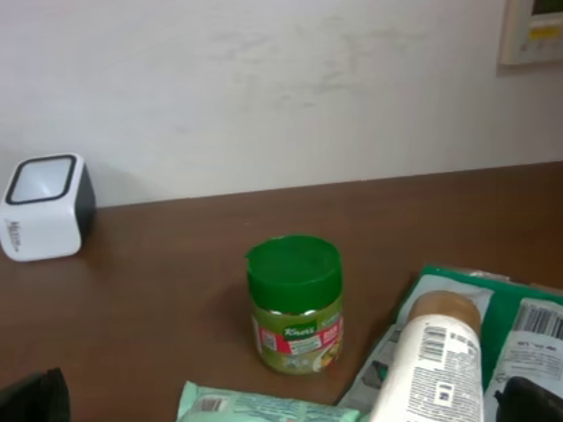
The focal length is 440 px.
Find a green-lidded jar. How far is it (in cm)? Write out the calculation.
Position in the image: (294, 262)
Opposite edges: (292, 235), (300, 373)
Size in pixels = √((300 − 292)² + (373 − 235)²) = 138 px
Actual size ≈ 10.0 cm
Depth = focal length × actual size / size in pixels = 440 × 10.0 / 138 = 31.9 cm
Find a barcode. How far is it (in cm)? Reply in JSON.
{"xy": [539, 320], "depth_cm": 30.2}
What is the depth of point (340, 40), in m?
0.538
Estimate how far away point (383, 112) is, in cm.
58.3
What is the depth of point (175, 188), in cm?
62.4
